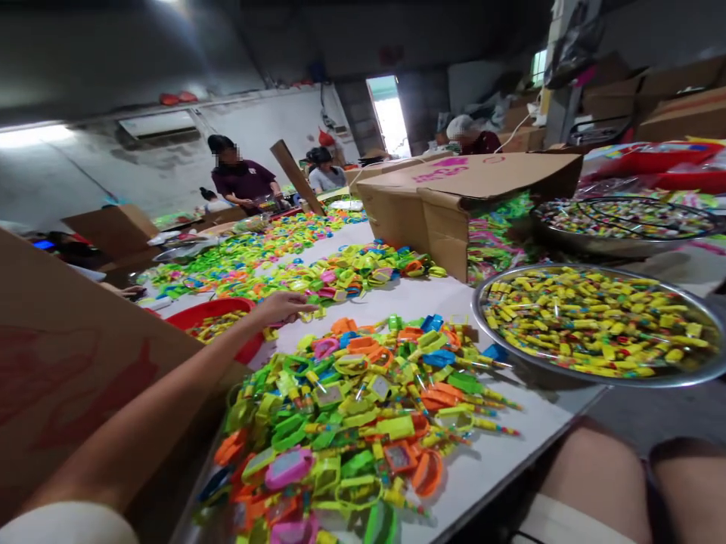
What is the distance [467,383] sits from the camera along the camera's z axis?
0.38 meters

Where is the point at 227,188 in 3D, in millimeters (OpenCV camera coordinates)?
(-1134, -936, 2106)

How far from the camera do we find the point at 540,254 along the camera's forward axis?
625mm

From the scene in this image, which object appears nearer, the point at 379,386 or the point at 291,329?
the point at 379,386

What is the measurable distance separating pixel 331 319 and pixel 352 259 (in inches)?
10.64

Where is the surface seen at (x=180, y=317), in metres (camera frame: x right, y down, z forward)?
(-0.570, 0.190, 0.795)

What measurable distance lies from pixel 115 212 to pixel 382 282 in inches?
98.42

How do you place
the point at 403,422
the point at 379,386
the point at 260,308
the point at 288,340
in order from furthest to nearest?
the point at 288,340
the point at 260,308
the point at 379,386
the point at 403,422

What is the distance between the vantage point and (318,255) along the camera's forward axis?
1.16 meters

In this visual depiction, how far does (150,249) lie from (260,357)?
88.08 inches

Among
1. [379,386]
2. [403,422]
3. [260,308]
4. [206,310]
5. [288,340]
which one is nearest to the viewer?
[403,422]

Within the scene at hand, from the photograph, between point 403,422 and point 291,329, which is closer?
point 403,422

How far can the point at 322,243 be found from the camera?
1296 mm

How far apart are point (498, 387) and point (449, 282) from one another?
0.38 m

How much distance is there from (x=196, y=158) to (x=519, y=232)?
180.99 inches

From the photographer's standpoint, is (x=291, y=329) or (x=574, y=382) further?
(x=291, y=329)

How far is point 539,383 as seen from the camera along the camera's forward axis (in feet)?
1.21

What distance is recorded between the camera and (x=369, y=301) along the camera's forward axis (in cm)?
72.8

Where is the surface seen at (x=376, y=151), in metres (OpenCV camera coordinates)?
(0.258, -2.921, 4.307)

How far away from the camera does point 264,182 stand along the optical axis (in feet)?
7.03

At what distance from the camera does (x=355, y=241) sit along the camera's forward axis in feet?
4.18

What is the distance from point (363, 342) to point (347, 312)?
0.28m

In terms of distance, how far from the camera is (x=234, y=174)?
6.535 feet
